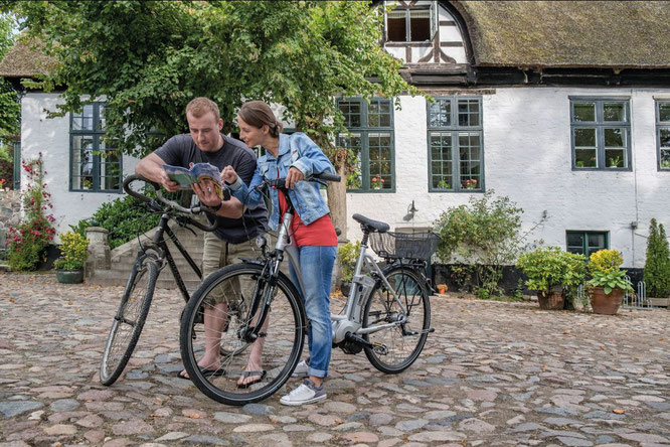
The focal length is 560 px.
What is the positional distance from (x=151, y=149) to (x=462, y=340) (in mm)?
7612

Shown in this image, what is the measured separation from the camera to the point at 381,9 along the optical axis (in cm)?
1350

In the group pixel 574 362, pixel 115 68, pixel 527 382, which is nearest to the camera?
pixel 527 382

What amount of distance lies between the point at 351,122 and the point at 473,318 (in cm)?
692

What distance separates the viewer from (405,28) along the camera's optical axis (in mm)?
13859

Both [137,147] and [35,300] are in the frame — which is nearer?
[35,300]

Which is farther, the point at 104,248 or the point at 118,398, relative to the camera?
the point at 104,248

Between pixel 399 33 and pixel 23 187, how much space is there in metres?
10.1

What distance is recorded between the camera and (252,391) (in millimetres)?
3242

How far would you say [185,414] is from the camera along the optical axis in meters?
2.92

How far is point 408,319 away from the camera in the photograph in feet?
13.7

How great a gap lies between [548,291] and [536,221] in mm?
3677

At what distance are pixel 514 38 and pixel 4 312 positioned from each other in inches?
474

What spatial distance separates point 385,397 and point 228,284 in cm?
121

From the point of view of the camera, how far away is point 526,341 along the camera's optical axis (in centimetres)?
582

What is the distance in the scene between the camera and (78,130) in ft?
45.8

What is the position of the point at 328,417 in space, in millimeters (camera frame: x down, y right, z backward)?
(1055, -36, -3035)

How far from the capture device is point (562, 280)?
377 inches

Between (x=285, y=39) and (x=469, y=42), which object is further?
(x=469, y=42)

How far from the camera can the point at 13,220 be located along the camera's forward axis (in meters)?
14.3

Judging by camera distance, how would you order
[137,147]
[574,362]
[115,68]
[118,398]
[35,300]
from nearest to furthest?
[118,398], [574,362], [35,300], [115,68], [137,147]

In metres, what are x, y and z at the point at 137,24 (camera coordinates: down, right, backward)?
(-3.32, -3.30, -9.31)

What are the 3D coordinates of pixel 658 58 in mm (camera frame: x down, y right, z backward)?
(-3861, 7592, -13078)
